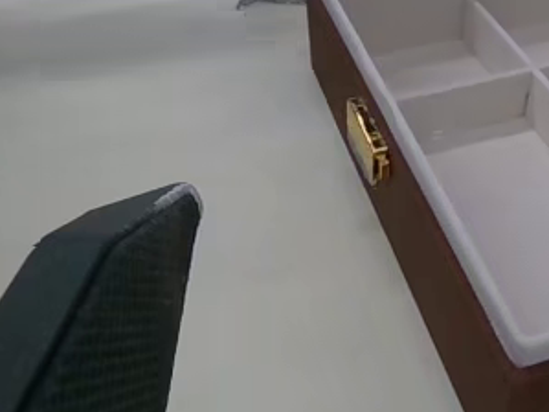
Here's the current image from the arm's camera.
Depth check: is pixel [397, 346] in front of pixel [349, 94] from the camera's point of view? yes
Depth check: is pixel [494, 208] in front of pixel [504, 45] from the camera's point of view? yes
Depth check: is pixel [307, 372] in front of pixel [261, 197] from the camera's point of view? yes
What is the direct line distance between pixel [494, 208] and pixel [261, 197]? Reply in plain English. Estimated: 10 cm.
